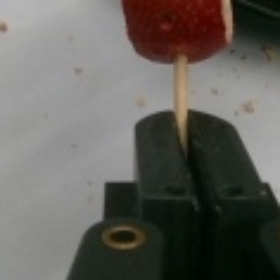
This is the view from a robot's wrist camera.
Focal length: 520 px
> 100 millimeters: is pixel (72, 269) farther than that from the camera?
nope
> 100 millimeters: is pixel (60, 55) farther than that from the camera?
yep
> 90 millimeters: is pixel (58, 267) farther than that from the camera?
yep
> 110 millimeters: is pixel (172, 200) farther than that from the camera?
nope
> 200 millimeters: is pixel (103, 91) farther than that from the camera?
nope
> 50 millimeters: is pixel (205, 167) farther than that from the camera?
yep
